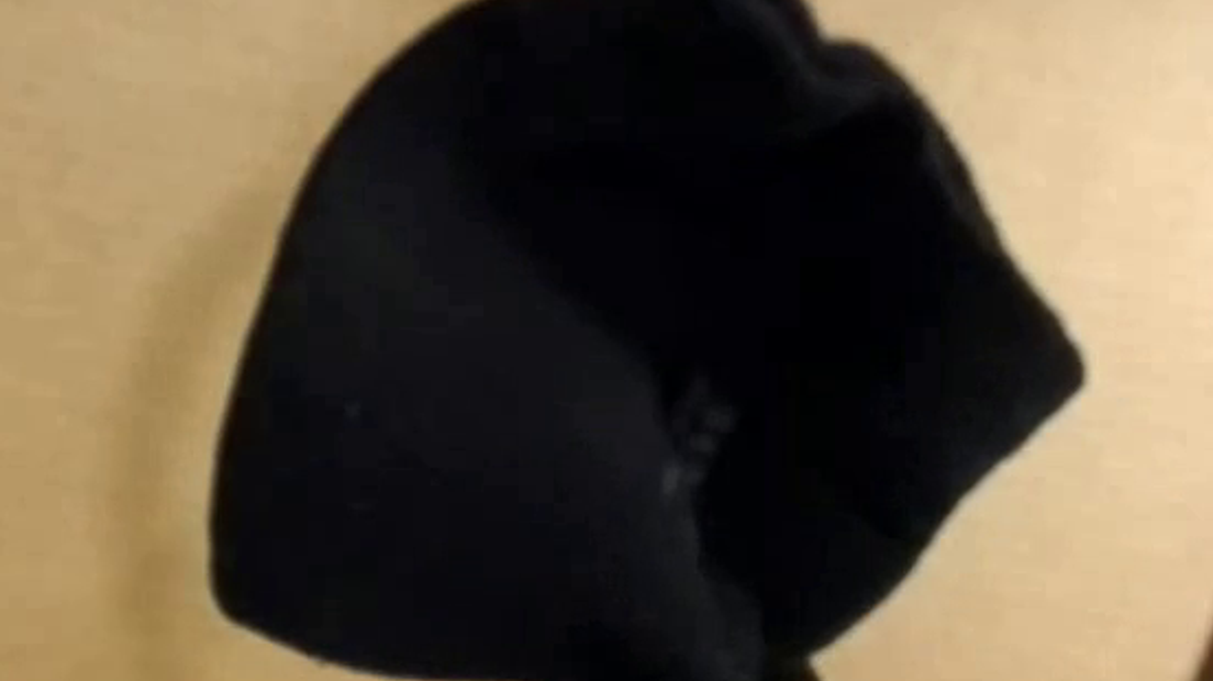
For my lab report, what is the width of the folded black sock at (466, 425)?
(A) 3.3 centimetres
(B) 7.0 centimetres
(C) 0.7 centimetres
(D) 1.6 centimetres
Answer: (B) 7.0 centimetres
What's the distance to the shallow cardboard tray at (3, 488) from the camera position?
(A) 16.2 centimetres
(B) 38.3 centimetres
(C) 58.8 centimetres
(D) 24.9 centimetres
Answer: (B) 38.3 centimetres
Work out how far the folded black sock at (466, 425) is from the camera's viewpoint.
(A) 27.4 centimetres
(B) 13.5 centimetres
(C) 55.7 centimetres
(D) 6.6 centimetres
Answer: (B) 13.5 centimetres
